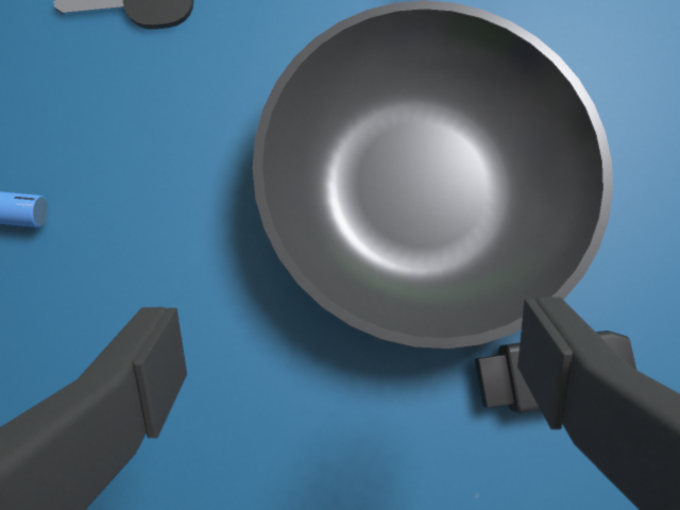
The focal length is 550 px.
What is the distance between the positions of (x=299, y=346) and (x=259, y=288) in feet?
0.077

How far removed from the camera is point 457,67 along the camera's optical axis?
190mm

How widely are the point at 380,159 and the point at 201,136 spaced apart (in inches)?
2.50

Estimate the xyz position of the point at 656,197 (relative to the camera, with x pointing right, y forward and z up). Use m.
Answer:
(0.113, 0.196, 0.021)

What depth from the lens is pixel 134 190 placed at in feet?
0.616

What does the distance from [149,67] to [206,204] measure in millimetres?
55

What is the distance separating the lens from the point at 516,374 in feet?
0.566

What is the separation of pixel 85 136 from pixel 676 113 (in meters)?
0.213

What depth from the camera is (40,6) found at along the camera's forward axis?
19.8 cm

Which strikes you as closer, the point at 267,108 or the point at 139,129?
the point at 267,108

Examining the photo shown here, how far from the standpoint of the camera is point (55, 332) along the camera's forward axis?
0.178 metres

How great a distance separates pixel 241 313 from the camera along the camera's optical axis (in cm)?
18.2

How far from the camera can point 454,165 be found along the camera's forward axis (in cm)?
19.1

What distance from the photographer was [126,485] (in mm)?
171

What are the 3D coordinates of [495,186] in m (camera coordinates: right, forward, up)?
(0.054, 0.190, 0.024)
